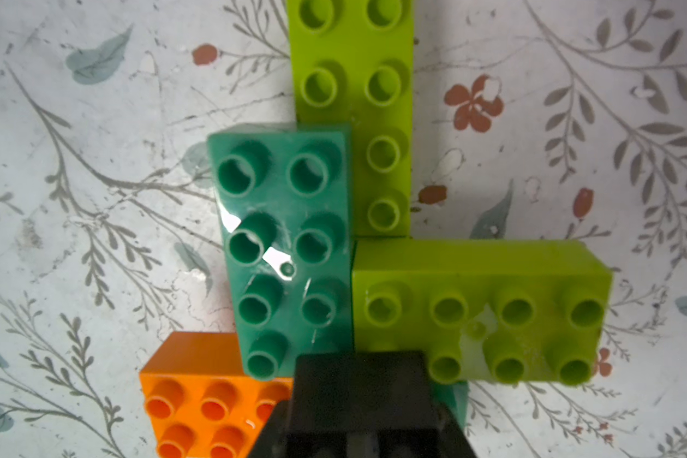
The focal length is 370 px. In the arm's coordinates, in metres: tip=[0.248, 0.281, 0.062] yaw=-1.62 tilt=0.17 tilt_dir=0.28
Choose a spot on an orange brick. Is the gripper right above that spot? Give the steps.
Orange brick: at (209, 406)
Going straight down, the gripper lands at: (365, 426)
Offset right in the picture ≈ -0.047 m
Offset up in the picture ≈ -0.005 m (measured in the arm's xy plane; from this camera angle, the point appears above the landing spot)
Picture right, in the arm's axes = (cos(yaw), sin(yaw)) = (cos(-1.62), sin(-1.62)) = (-0.049, -0.999)
Picture up, in the arm's axes = (-sin(yaw), cos(yaw)) = (0.999, -0.049)
Move = offset right × picture right + offset up × picture up = -0.047 × (-0.049, -0.999) + (-0.005) × (0.999, -0.049) = (-0.003, 0.047) m
Goal = tip + move = (0.248, 0.281) + (-0.003, 0.047) = (0.245, 0.328) m
Length of the move = √((-0.003)² + 0.047²) = 0.047 m
Lined up (within 0.02 m)? 0.047 ≥ 0.02, so no
